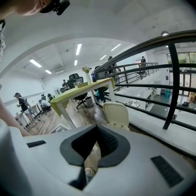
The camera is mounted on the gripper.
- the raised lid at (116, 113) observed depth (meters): 0.40
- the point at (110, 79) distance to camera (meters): 0.76
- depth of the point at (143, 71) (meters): 2.75
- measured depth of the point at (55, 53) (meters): 2.65
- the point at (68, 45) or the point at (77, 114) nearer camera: point at (77, 114)
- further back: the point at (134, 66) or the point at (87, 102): point at (134, 66)
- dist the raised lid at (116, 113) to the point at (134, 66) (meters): 4.14
